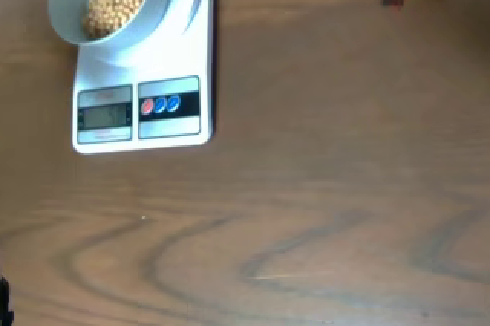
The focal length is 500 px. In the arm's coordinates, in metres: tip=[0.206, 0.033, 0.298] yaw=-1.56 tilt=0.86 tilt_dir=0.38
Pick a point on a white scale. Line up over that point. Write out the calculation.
White scale: pixel (141, 91)
Spot straight below the gripper: (395, 279)
Error right in the picture ≈ -0.215 m
Error up in the picture ≈ 0.168 m
Picture right, in the arm's axes = (cos(yaw), sin(yaw)) = (cos(-1.56), sin(-1.56)) = (0.011, -1.000)
Picture up, in the arm's axes = (-sin(yaw), cos(yaw)) = (1.000, 0.011)
Move = error right × picture right + error up × picture up = -0.215 × (0.011, -1.000) + 0.168 × (1.000, 0.011) = (0.166, 0.217) m
New position = tip + move = (0.206, 0.033) + (0.166, 0.217) = (0.372, 0.250) m
Distance to move = √(0.166² + 0.217²) = 0.273 m
Lined up before moving (within 0.02 m)? 0.273 ≥ 0.02, so no
